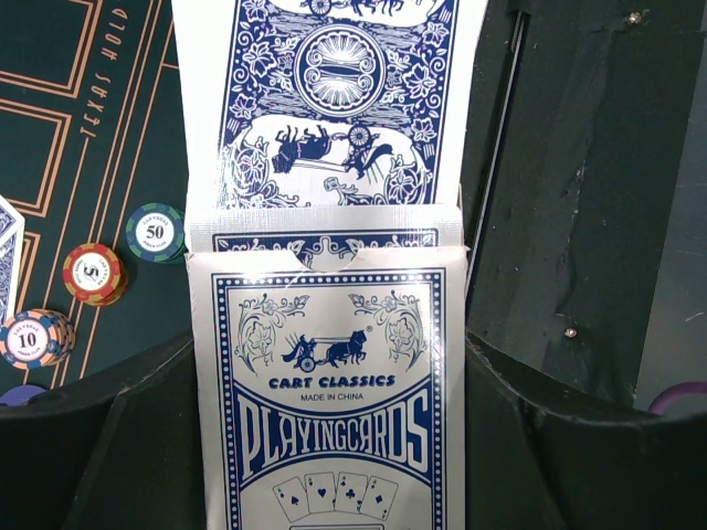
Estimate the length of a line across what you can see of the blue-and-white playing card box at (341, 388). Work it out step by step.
Physical size ≈ 5.0 cm
Endpoints: (198, 390), (463, 388)
Size in pixels = √((463 - 198)² + (390 - 388)²) = 265 px
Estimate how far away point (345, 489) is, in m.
0.102
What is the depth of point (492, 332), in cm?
31.9
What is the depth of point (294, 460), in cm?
10.1
